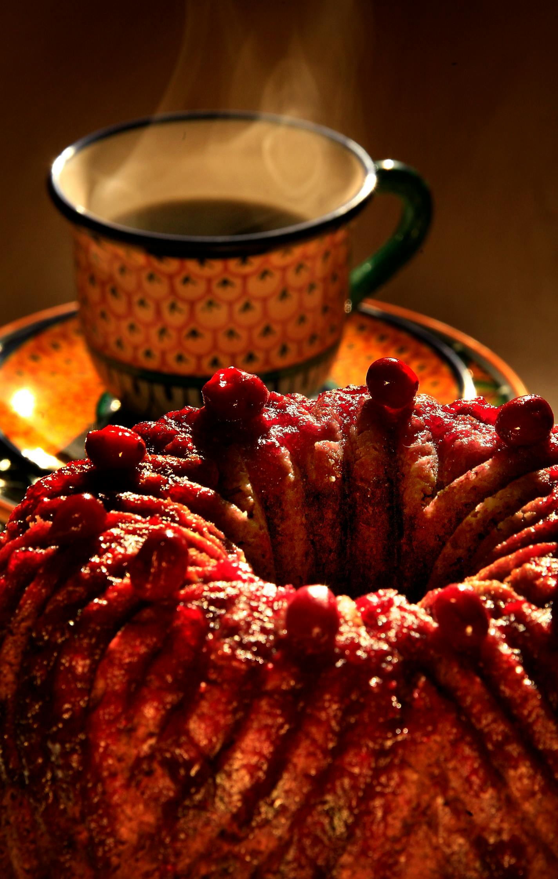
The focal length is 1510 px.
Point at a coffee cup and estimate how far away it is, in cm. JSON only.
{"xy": [223, 247], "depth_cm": 40.7}
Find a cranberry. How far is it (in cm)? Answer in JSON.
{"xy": [159, 565], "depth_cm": 27.5}
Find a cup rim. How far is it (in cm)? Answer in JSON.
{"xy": [211, 242], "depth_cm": 40.6}
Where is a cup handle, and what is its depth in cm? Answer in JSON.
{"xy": [404, 231], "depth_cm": 47.0}
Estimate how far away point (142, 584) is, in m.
0.28
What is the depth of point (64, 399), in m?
0.45
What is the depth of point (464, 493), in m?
0.30
